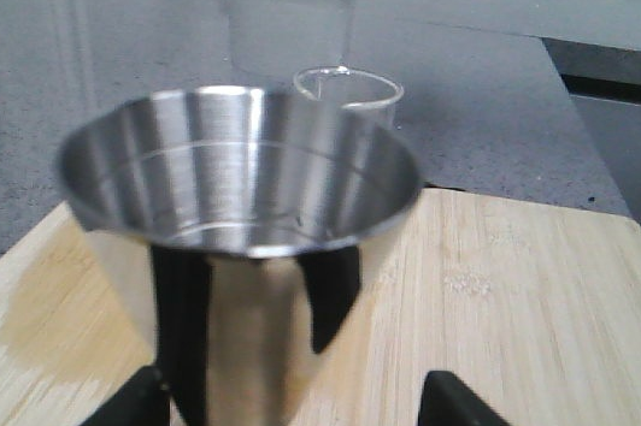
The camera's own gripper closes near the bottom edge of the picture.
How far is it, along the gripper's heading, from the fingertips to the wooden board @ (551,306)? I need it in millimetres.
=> ~121 millimetres
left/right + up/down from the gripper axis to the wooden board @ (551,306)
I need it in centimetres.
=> right: 10.6 centimetres / down: 3.9 centimetres
